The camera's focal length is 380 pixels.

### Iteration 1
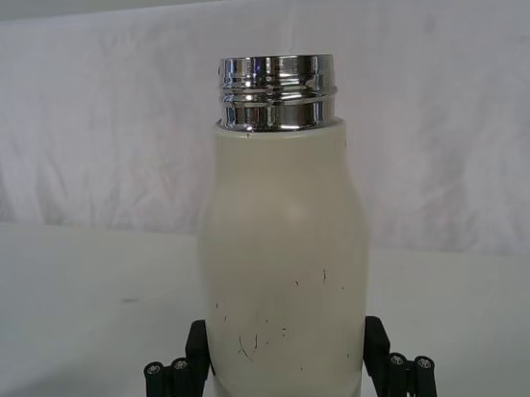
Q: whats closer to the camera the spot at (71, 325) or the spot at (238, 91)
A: The spot at (238, 91)
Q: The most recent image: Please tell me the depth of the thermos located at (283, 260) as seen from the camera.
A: About 12.7 centimetres
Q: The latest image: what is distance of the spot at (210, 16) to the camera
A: About 50.2 centimetres

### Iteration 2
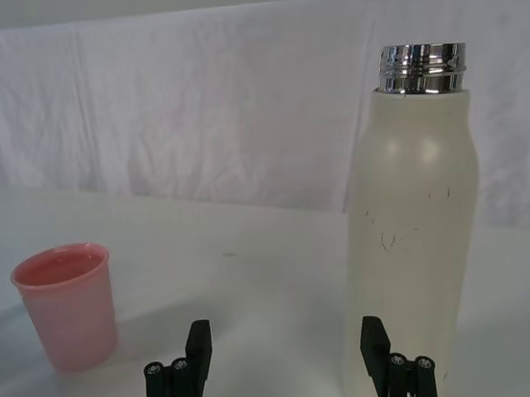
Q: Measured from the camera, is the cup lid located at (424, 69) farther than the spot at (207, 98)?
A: No
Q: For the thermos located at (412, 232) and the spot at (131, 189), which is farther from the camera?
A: The spot at (131, 189)
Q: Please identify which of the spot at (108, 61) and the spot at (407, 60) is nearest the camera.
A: The spot at (407, 60)
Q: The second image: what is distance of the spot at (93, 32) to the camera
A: About 69.5 centimetres

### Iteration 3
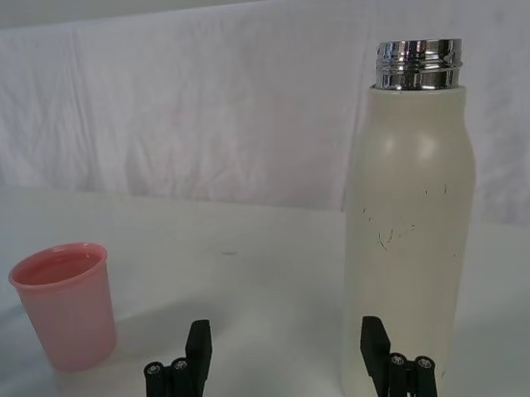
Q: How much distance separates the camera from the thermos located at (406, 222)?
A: About 19.5 centimetres
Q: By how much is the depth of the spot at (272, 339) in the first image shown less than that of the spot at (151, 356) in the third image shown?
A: 16.5 centimetres
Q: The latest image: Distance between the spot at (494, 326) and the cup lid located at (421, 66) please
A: About 24.4 centimetres
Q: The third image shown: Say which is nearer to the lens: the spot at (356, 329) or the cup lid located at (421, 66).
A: The cup lid located at (421, 66)
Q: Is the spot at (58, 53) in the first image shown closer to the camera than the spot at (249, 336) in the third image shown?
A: No
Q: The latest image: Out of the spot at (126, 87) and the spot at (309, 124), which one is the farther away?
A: The spot at (126, 87)
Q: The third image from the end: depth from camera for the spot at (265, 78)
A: About 12.2 centimetres
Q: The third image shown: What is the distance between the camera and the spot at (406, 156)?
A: About 19.0 centimetres
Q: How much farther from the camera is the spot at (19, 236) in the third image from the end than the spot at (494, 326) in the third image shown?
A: 25.7 centimetres
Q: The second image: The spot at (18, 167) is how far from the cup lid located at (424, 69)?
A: About 94.5 centimetres
